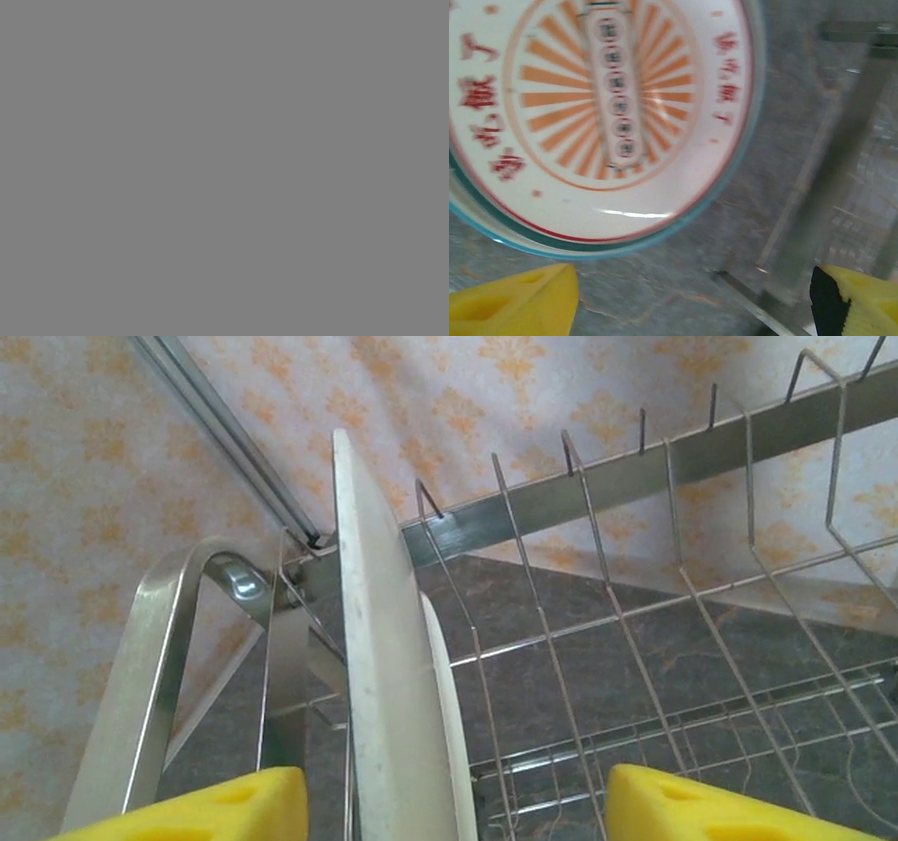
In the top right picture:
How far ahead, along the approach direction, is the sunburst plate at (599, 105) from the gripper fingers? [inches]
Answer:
3.8 in.
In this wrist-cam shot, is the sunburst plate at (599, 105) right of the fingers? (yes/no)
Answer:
No.
